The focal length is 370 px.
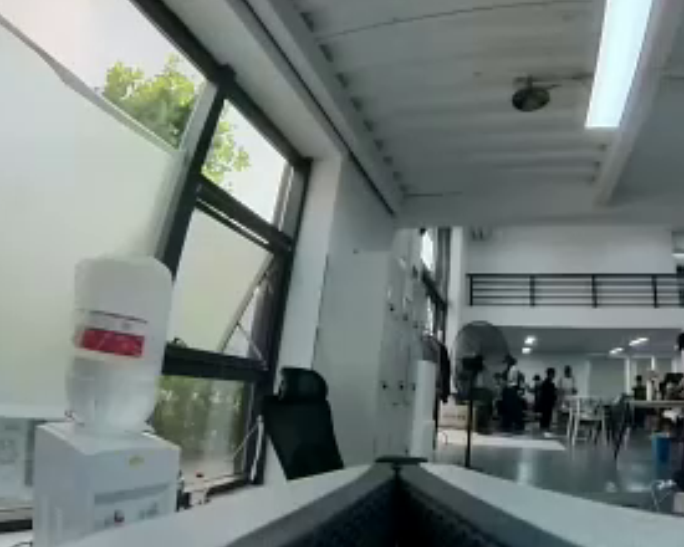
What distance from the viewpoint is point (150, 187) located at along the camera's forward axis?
5.245 feet

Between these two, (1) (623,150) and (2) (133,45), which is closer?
(2) (133,45)

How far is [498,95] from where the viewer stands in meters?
2.13

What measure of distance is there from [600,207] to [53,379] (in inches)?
149.40

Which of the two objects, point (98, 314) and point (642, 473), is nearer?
point (98, 314)

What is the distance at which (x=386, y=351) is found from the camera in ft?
7.12

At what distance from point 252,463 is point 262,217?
149.6 cm

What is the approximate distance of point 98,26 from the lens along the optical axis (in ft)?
4.16

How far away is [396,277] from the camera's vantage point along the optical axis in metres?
2.35

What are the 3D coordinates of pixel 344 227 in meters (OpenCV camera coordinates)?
(0.014, -0.329, 2.658)

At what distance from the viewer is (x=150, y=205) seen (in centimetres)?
160.3

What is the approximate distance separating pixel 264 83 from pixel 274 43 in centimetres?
23.5

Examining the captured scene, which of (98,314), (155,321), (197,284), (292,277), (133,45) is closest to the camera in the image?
(98,314)

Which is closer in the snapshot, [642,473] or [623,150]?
[623,150]

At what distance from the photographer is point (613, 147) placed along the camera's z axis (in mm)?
2154

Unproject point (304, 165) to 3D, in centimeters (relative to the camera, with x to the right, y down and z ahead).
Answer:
(-28.1, -79.1, 269.7)

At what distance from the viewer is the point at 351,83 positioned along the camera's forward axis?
7.556ft

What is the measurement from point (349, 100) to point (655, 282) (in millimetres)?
5315

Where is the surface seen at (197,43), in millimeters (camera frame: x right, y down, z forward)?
(-758, -1166, 1717)

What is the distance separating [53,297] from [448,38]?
7.245 feet

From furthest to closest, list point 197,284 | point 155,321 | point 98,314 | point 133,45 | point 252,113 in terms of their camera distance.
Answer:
point 252,113 > point 197,284 > point 133,45 > point 155,321 > point 98,314

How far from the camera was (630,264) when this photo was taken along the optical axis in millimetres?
4774

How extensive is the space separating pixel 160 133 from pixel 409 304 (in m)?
1.84
